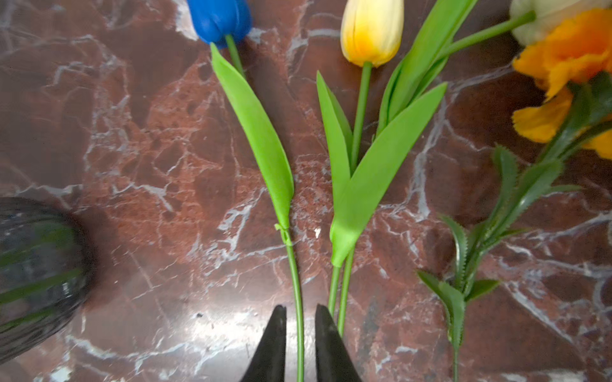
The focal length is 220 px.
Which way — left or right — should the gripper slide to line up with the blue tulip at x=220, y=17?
Left

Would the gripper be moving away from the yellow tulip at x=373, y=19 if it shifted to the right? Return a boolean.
False

